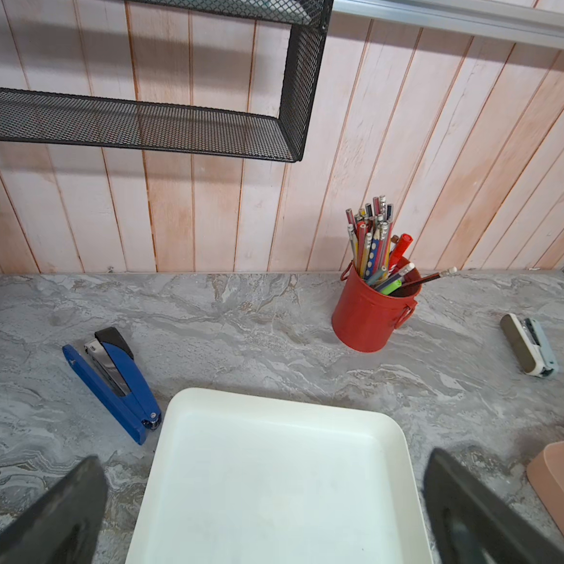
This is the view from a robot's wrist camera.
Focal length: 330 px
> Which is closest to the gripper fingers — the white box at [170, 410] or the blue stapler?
white box
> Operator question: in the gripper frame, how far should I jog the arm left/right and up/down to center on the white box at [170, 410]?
10.2 cm to the left; 18.6 cm down
